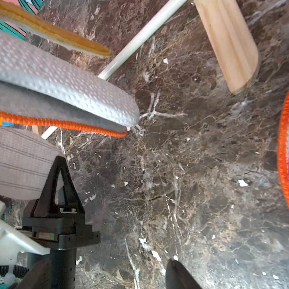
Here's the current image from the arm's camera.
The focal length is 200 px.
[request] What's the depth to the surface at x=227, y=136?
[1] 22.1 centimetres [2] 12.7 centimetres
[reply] [1]
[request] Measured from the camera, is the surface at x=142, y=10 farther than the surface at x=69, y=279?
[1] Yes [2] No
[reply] [1]
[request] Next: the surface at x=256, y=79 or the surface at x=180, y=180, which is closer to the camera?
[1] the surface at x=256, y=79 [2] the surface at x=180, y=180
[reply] [1]
